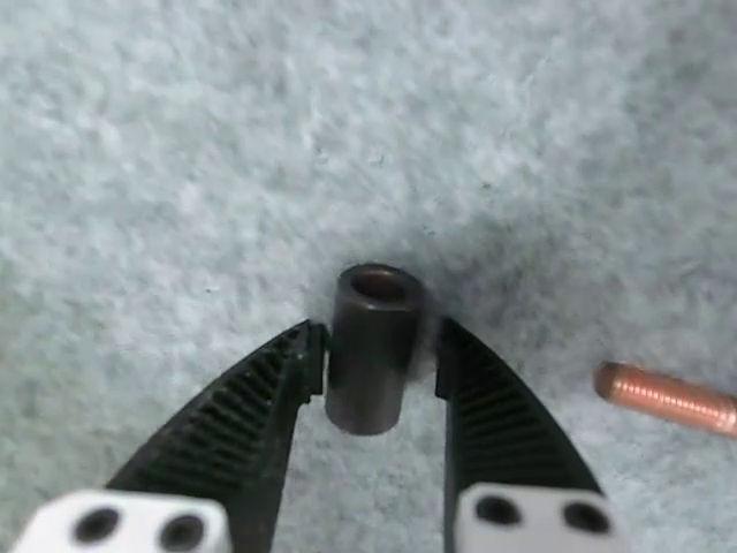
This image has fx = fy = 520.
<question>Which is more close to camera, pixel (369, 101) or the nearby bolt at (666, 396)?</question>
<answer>pixel (369, 101)</answer>
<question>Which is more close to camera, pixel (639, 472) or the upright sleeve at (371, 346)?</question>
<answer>upright sleeve at (371, 346)</answer>
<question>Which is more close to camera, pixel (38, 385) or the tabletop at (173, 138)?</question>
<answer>tabletop at (173, 138)</answer>
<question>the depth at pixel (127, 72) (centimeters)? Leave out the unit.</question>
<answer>10.5</answer>
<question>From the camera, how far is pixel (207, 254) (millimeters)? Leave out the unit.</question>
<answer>123</answer>
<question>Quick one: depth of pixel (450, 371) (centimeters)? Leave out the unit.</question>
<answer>11.4</answer>
